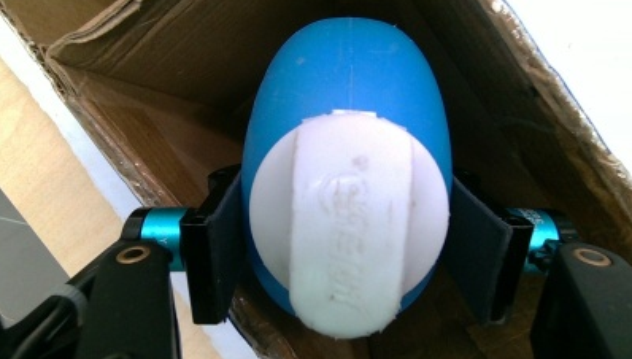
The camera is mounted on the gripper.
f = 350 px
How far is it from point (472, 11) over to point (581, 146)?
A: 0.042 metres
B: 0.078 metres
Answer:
A
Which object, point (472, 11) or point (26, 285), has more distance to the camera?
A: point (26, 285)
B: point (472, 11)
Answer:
A
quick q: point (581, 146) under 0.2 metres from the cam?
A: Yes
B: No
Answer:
A
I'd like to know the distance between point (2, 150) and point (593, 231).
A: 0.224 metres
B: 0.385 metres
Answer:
B
